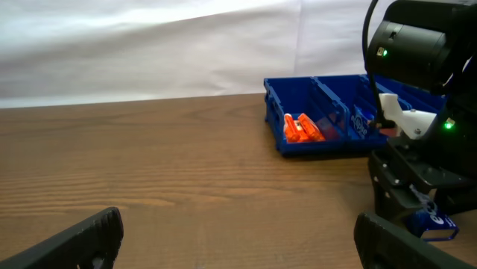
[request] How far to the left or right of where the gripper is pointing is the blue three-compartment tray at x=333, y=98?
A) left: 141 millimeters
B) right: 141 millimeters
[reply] B)
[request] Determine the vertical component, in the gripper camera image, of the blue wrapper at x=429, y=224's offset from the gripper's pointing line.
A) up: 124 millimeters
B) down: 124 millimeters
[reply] B)
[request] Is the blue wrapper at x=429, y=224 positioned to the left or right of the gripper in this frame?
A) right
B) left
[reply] A)
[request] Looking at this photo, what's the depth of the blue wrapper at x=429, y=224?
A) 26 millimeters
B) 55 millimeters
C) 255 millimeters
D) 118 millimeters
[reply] C)
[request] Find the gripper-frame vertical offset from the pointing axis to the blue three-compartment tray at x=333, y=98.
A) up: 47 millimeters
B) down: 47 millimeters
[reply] B)
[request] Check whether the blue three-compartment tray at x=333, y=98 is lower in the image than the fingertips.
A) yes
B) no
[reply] B)
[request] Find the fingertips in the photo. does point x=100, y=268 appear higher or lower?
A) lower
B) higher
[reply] A)
